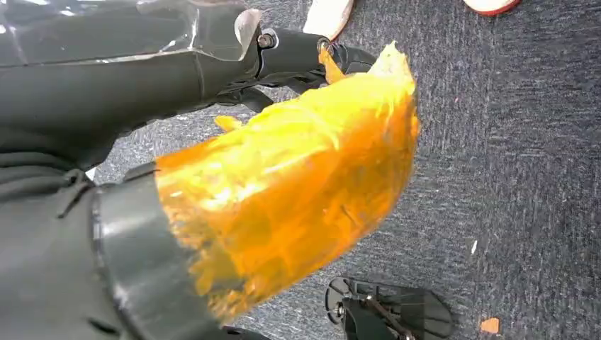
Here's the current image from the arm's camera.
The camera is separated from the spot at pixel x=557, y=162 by 44 cm.
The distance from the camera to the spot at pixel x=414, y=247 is 52 cm.
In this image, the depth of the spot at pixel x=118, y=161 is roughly 99 cm.
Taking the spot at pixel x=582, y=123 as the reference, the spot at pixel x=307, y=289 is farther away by 18 cm.
